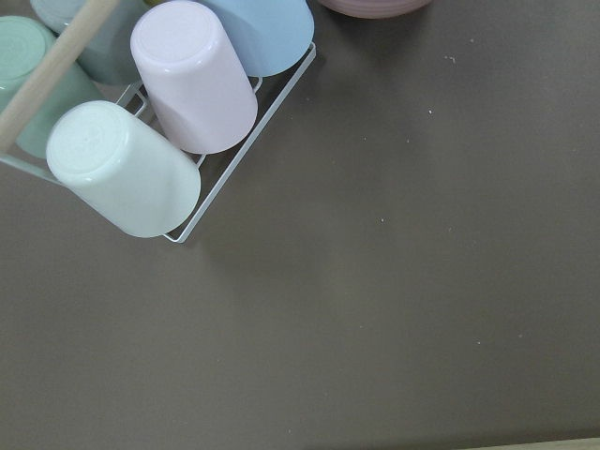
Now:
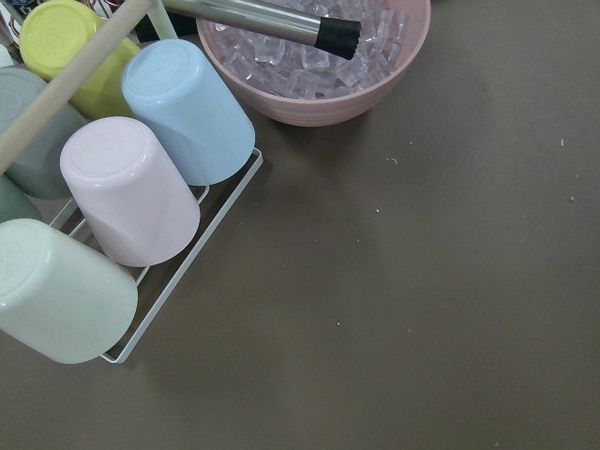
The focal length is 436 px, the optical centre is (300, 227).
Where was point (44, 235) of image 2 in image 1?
[122, 118]
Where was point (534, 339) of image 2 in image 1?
[570, 246]
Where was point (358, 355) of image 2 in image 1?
[398, 250]
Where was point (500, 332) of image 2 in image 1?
[537, 237]
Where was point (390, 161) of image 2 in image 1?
[448, 60]
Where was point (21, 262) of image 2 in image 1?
[103, 142]
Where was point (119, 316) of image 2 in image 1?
[185, 198]
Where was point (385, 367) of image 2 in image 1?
[422, 262]
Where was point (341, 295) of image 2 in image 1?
[386, 194]
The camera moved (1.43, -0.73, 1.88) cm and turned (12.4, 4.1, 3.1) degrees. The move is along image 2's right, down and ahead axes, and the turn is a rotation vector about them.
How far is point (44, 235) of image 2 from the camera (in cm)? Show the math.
In image 1: (122, 118)
Lens distortion: small
Without the rotation = (122, 118) rotated by (-12.4, -4.1, -3.1) degrees = (87, 223)
Parallax in x = 87 - 44 = 43 px
Pixels from centre = 87 - 300 = -213 px
Depth = (focal length · move right - pixels from centre · move ahead) / parallax = (436 · 1.43 - (-213) · 1.88) / 43 = (623.48 - (-400.44)) / 43 = 1023.92 / 43 = 23.8 cm
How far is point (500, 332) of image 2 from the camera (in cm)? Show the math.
In image 1: (537, 237)
Lens distortion: small
Without the rotation = (537, 237) rotated by (-12.4, -4.1, -3.1) degrees = (506, 319)
Parallax in y = 319 - 332 = -13 px
Pixels from centre = 319 - 227 = 92 px
Depth = (focal length · move down - pixels from centre · move ahead) / parallax = (436 · (-0.73) - 92 · 1.88) / (-13) = (-318.28 - 172.96) / (-13) = -491.24 / (-13) = 37.8 cm
